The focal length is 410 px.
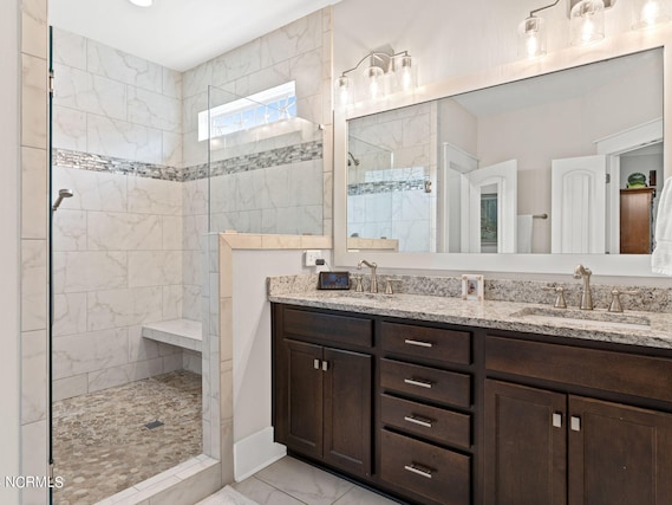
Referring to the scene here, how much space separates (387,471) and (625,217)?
5.07 feet

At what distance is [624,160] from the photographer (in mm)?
1780

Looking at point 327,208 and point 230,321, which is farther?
point 327,208

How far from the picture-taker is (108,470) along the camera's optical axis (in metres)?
2.02

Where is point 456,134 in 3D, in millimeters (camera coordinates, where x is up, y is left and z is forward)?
(659, -671, 2263)

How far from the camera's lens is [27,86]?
113cm

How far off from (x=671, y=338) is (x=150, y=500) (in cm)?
205

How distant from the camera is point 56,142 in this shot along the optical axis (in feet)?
9.83

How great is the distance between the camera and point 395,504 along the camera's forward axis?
186 centimetres

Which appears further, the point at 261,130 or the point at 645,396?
the point at 261,130

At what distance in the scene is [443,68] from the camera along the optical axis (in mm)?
2313

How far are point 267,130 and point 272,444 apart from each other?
197 centimetres

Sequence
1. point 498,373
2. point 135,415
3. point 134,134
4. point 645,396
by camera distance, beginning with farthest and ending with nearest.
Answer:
1. point 134,134
2. point 135,415
3. point 498,373
4. point 645,396

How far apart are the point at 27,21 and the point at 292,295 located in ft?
5.29

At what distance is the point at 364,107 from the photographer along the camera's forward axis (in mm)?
2602

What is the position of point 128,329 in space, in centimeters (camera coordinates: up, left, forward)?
(-64, 175, 340)

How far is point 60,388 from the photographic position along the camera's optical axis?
2991 mm

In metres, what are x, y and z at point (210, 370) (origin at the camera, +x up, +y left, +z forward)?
(-0.60, 0.64, 2.07)

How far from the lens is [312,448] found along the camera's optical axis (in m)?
2.12

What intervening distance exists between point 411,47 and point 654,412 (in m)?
2.15

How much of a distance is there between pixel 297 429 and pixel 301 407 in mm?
133

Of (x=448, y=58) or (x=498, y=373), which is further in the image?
(x=448, y=58)

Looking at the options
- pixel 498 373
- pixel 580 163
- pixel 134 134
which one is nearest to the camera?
pixel 498 373
